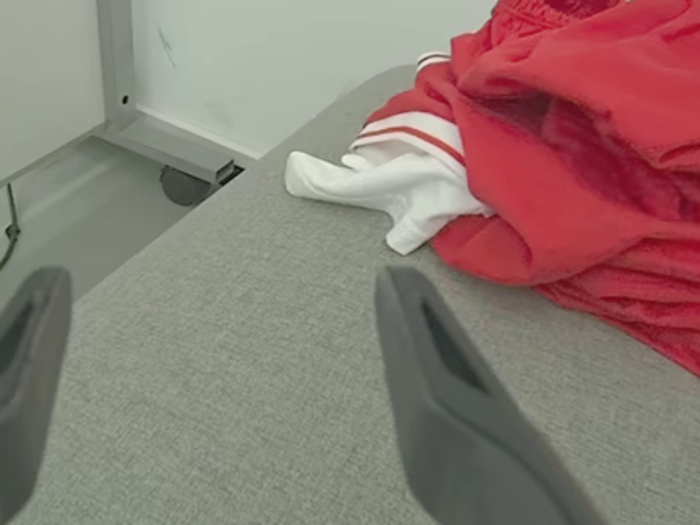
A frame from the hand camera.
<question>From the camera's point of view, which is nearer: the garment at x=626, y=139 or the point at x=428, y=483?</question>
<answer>The point at x=428, y=483, I think.</answer>
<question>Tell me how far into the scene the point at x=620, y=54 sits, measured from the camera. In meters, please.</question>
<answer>The camera is 0.315 m from the point at x=620, y=54.</answer>
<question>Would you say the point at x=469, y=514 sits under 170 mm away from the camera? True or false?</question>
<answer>true</answer>
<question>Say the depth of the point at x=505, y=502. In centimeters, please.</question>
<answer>That's 8.2 cm.</answer>
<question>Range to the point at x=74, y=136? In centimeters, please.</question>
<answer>The camera is 86.8 cm from the point at x=74, y=136.</answer>
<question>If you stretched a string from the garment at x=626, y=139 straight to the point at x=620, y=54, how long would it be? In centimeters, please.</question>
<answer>Roughly 4.3 cm.</answer>
